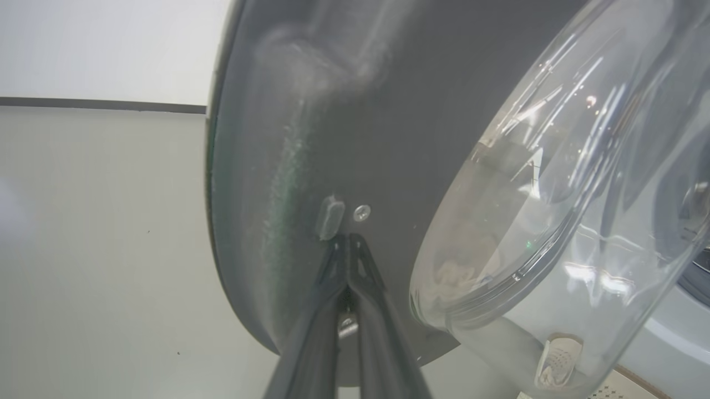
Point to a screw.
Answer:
[361, 212]

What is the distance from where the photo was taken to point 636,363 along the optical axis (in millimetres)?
426

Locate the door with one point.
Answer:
(387,111)

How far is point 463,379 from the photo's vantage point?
505 mm
